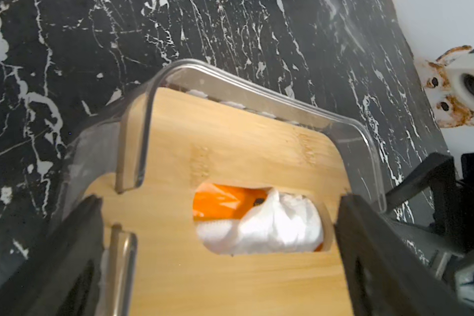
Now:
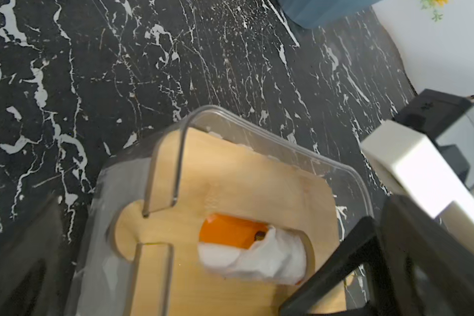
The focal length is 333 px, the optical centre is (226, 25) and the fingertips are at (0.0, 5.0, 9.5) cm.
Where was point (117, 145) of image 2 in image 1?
[98, 103]
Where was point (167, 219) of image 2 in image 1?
[148, 193]
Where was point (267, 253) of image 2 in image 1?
[272, 221]
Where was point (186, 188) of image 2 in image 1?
[168, 155]
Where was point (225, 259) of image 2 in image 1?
[218, 234]
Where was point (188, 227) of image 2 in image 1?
[178, 199]
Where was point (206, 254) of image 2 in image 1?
[202, 229]
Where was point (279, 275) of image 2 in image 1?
[292, 243]
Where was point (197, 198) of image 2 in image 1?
[184, 165]
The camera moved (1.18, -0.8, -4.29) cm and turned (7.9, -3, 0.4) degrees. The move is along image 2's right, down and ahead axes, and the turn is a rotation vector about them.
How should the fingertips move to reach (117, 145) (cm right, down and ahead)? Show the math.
In image 1: (98, 103)
Lens distortion: small
With the camera's turn undone = (98, 103) rotated by (-7.9, 3, -0.4) degrees = (113, 152)
Disparity in y = 152 - 145 = 7 px, too small to triangulate
Estimated depth ≈ 26.1 cm
Right of the camera ≈ -8.5 cm
Down from the camera ≈ 8.8 cm
Offset = (right, down, depth) - fingertips = (-8.5, 8.8, 26.1) - (0.0, 5.0, 9.5) = (-8.5, 3.8, 16.6) cm
Would closing now pinch that exact spot? no
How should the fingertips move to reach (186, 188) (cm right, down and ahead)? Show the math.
In image 1: (168, 155)
Lens distortion: small, but non-square pixels can throw off triangulation
Estimated depth ≈ 19.4 cm
Right of the camera ≈ -2.3 cm
Down from the camera ≈ 8.9 cm
Offset = (right, down, depth) - fingertips = (-2.3, 8.9, 19.4) - (0.0, 5.0, 9.5) = (-2.3, 3.9, 9.9) cm
Would closing now pinch that exact spot? no
